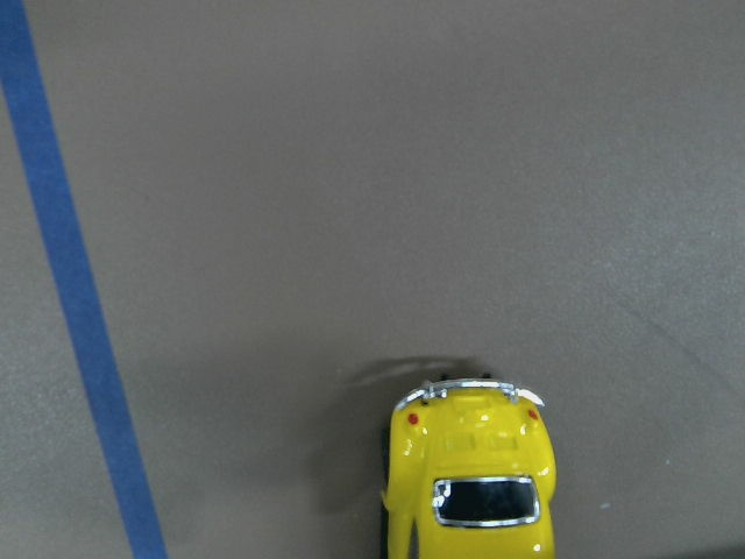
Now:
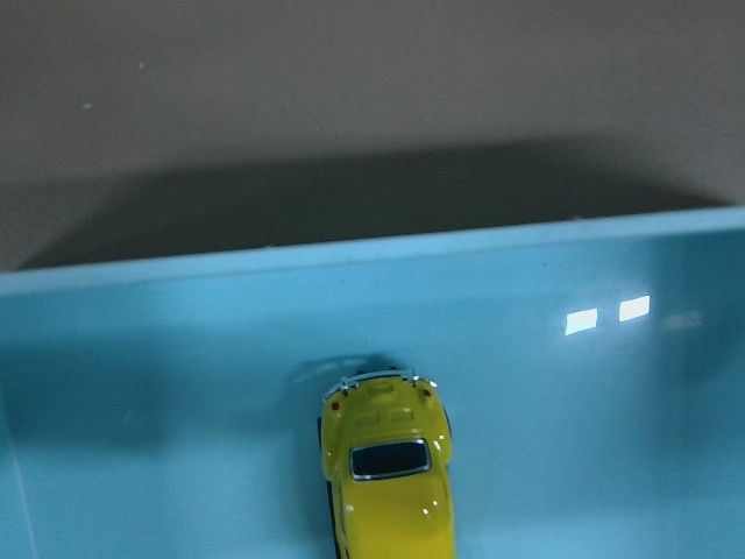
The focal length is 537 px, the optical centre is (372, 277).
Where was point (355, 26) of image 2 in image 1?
out of view
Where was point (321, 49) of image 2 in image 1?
out of view
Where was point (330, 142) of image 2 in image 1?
out of view
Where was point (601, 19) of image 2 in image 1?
out of view
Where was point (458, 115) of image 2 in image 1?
out of view
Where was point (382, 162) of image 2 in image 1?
out of view
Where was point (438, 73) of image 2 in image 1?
out of view
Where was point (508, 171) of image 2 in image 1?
out of view
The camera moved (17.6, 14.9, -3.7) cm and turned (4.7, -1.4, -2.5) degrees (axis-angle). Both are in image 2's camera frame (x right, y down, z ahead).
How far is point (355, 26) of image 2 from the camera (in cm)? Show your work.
Same point in image 1: out of view, so can't triangulate
Depth by eye ≈ 20.3 cm
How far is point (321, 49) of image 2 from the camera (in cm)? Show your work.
Same point in image 1: out of view, so can't triangulate
Depth by eye ≈ 20.4 cm
